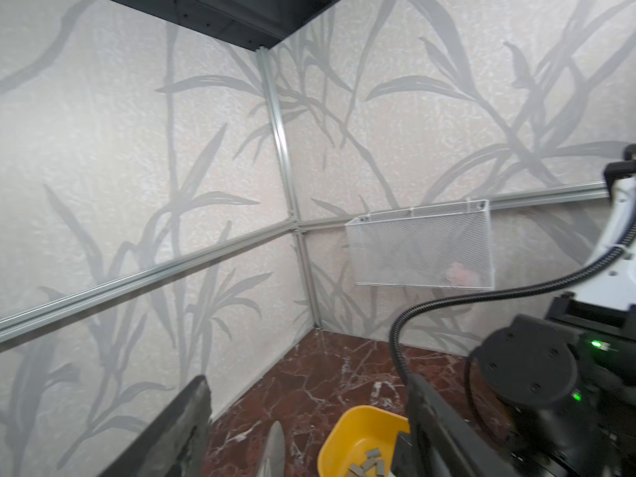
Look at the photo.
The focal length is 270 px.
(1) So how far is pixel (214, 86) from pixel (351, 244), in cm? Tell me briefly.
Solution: Roughly 58.2 cm.
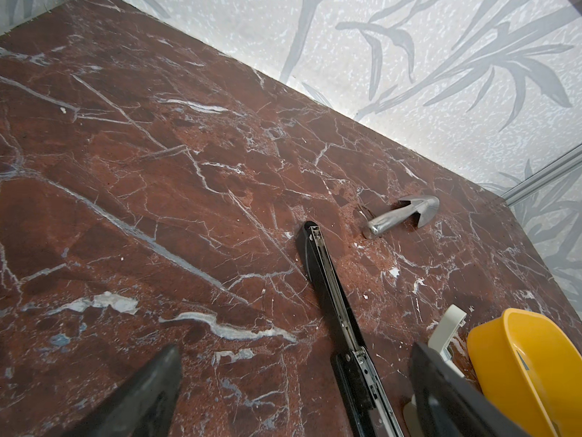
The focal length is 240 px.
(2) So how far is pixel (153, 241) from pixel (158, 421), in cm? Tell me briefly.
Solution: Roughly 18.3 cm.
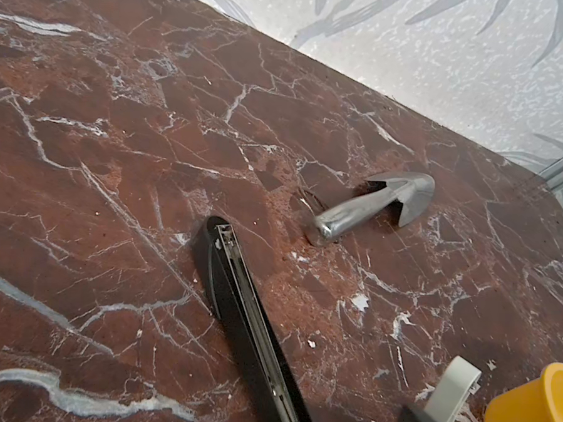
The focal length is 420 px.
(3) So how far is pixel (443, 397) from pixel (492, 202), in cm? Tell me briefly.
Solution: Roughly 44.6 cm.
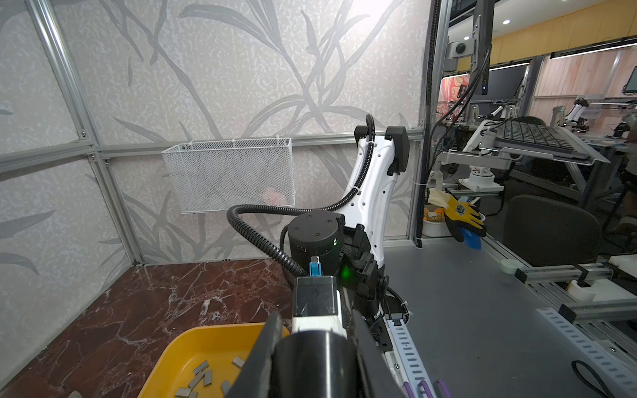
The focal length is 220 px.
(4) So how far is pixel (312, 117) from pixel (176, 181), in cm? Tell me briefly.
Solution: Roughly 43.8 cm.
